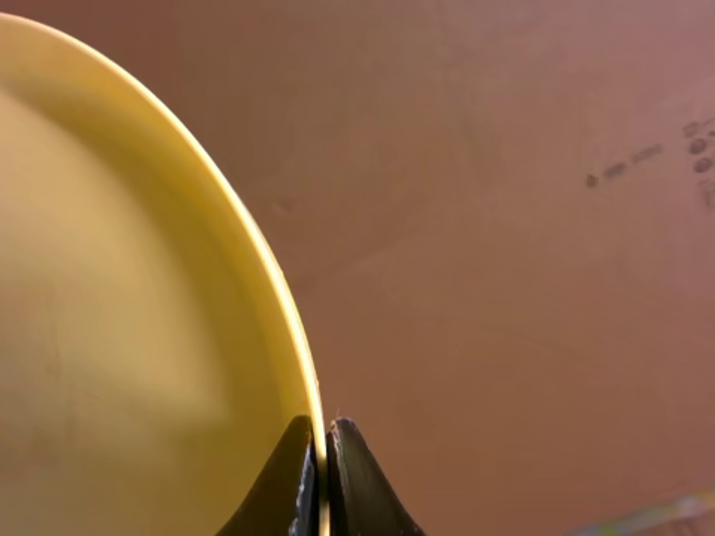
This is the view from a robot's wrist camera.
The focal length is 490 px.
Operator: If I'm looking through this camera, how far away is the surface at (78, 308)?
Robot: Somewhere near 11.2 cm.
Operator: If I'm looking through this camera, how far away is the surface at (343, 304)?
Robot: Somewhere near 57.5 cm.
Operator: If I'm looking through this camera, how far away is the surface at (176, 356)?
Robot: Somewhere near 10.8 cm.
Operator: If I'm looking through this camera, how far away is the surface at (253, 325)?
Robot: Somewhere near 10.3 cm.
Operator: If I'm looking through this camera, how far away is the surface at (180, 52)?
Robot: Somewhere near 45.4 cm.
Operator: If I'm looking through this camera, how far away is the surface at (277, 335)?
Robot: Somewhere near 9.9 cm.
